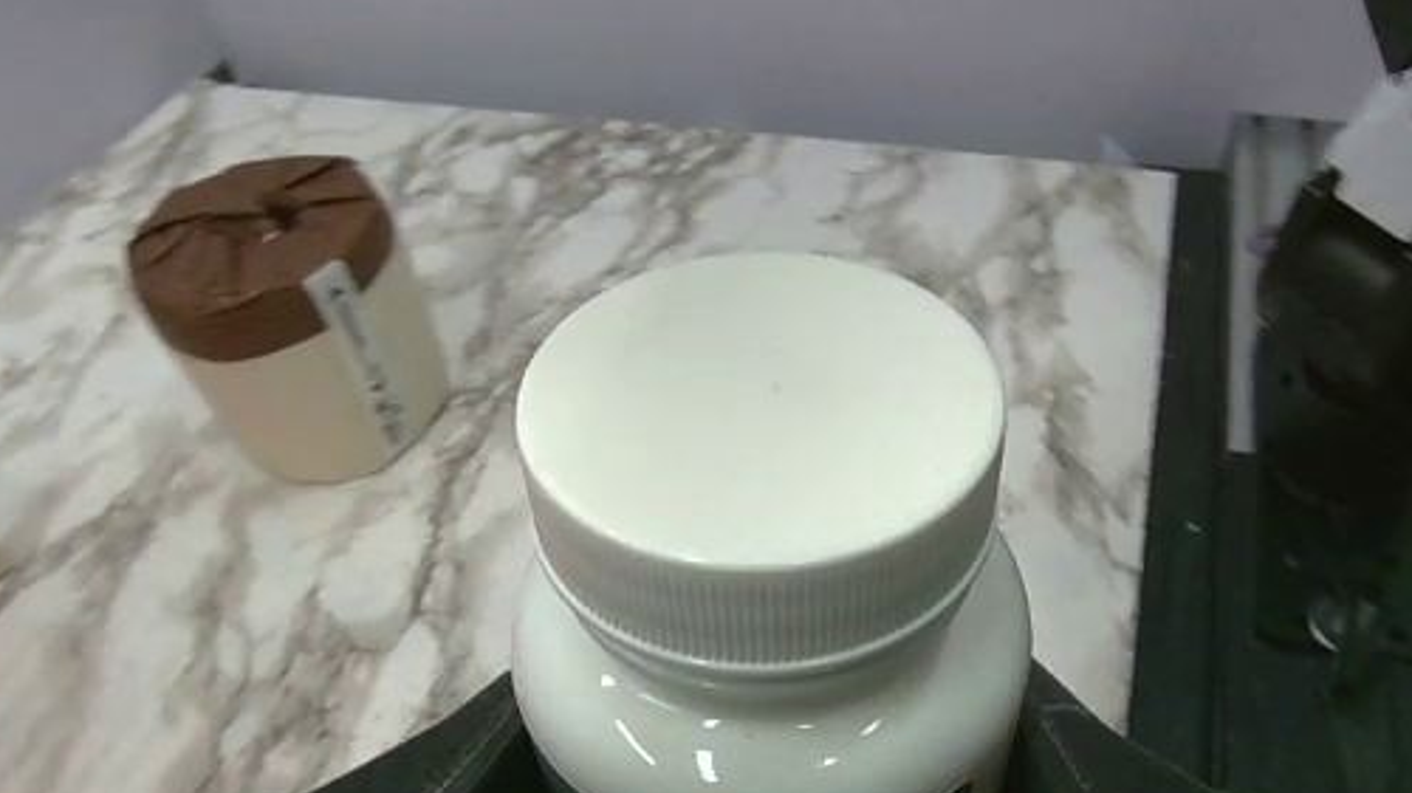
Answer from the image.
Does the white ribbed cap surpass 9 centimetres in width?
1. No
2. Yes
1
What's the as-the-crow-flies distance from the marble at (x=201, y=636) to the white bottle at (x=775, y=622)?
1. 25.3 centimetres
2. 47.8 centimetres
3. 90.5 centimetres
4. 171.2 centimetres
2
